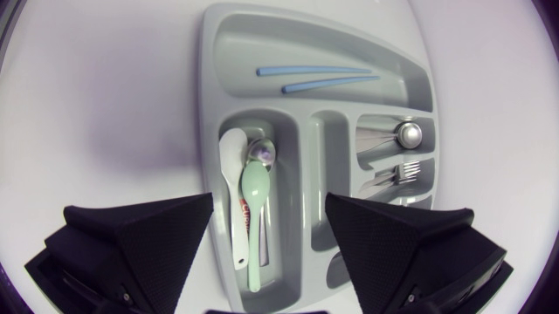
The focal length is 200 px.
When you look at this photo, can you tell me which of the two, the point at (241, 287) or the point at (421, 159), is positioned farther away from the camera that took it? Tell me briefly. The point at (421, 159) is further.
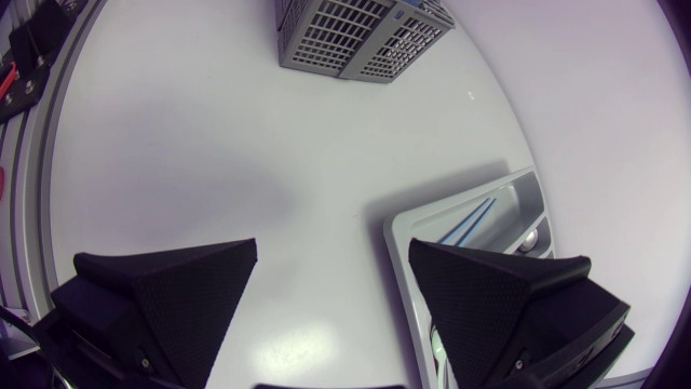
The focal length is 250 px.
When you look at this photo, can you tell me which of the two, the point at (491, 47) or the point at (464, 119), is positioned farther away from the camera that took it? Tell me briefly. The point at (491, 47) is further.
